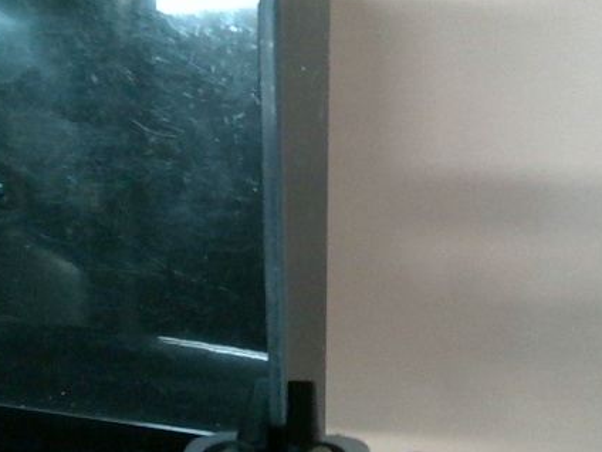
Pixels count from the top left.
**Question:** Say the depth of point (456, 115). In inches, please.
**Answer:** 12.1 inches

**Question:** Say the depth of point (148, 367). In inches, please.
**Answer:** 10.1 inches

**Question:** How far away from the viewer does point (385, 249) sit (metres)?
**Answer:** 0.330 metres

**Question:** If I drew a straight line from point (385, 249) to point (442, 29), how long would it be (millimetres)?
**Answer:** 130 millimetres

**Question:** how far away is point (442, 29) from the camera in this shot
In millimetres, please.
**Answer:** 297 millimetres

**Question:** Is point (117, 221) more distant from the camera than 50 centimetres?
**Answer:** no

